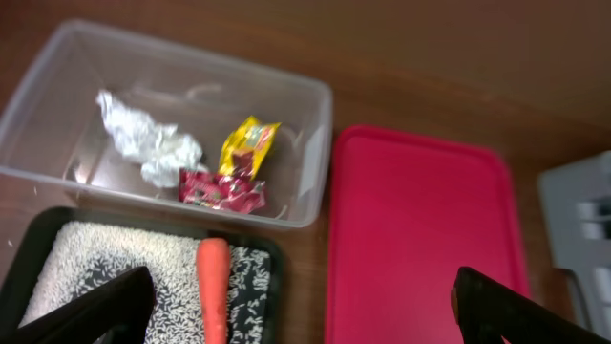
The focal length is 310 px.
At full length, the yellow wrapper at <249, 141> measures close to 8.3 centimetres.
Out of the red tray and the red wrapper at <217, 191>, the one further from the camera is the red tray.
For the yellow wrapper at <249, 141>, the width is 5.5 centimetres.
